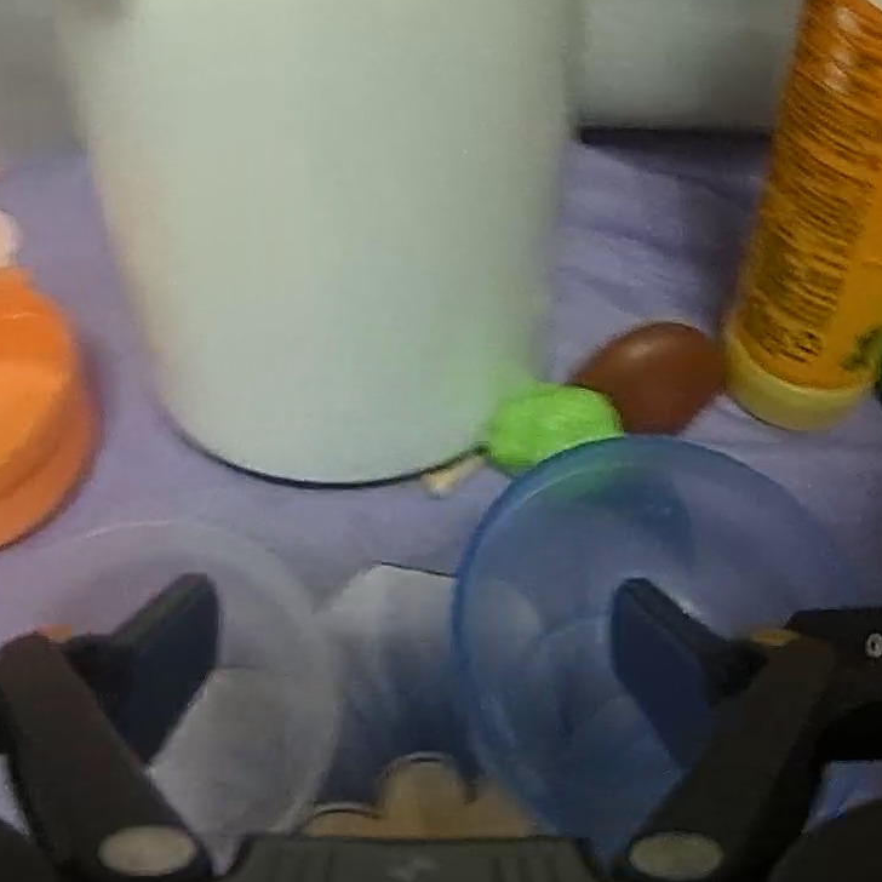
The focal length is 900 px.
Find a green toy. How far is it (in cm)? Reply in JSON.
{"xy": [553, 422], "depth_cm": 25.7}
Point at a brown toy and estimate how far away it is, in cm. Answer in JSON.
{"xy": [656, 373], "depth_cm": 27.7}
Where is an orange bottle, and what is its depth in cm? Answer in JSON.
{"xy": [874, 107], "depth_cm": 19.8}
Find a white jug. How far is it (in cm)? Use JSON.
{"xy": [328, 82], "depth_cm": 18.7}
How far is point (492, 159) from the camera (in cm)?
21.9
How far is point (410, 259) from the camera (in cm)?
22.6
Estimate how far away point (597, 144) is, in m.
0.37
